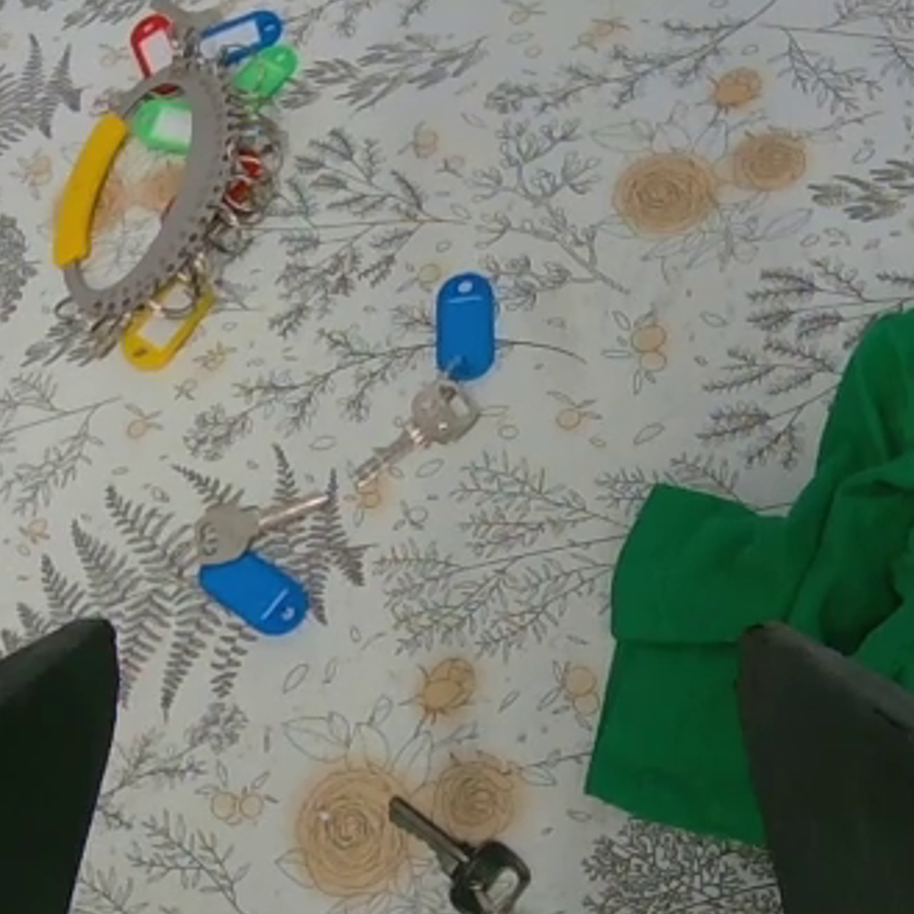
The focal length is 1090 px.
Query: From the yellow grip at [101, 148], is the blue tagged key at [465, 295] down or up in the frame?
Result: down
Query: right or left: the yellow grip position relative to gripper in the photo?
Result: left
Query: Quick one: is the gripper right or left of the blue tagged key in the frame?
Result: left
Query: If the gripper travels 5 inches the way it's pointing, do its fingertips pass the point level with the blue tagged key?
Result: no
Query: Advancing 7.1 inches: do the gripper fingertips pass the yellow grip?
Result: no
